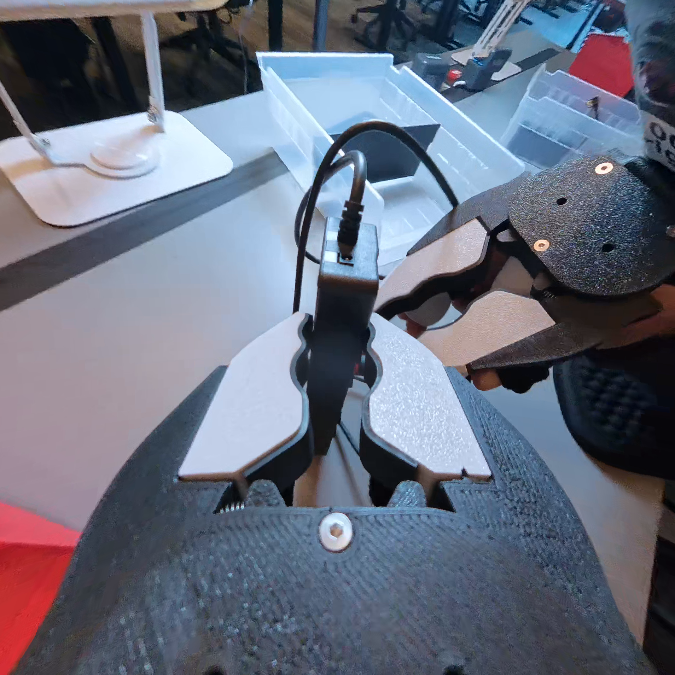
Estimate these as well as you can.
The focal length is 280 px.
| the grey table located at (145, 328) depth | 10 inches |
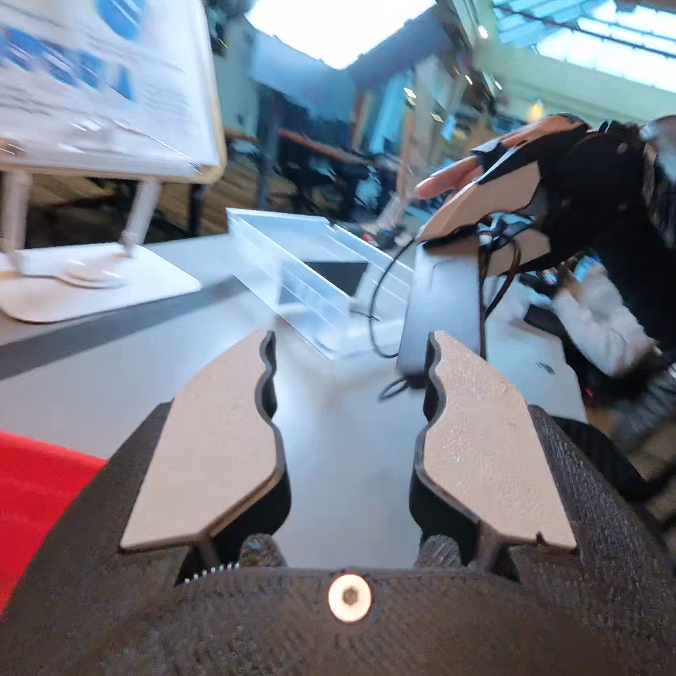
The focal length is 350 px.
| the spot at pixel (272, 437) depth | 3 inches |
